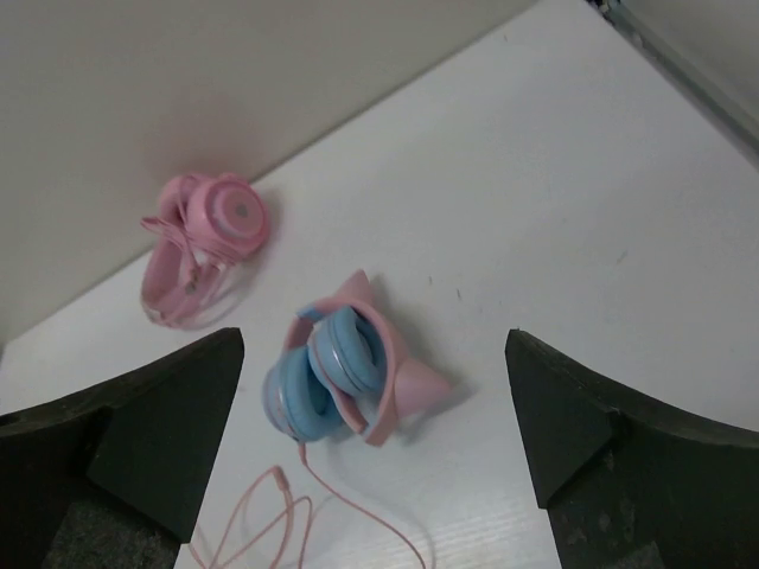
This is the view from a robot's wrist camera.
left or right from the jaws to the headphones seen at (x=344, y=373): left
the headphones seen at (x=344, y=373) ahead of fingertips along the approach axis (centimeters): 11.5
